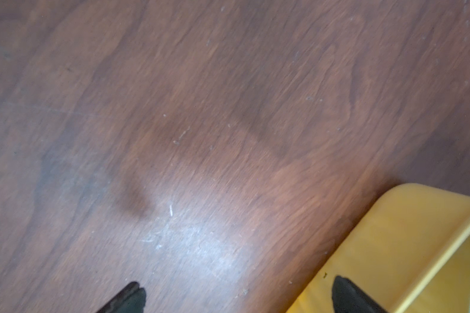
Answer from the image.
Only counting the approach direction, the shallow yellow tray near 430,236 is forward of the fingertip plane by 0.035 meters.
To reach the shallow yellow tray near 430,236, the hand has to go right.
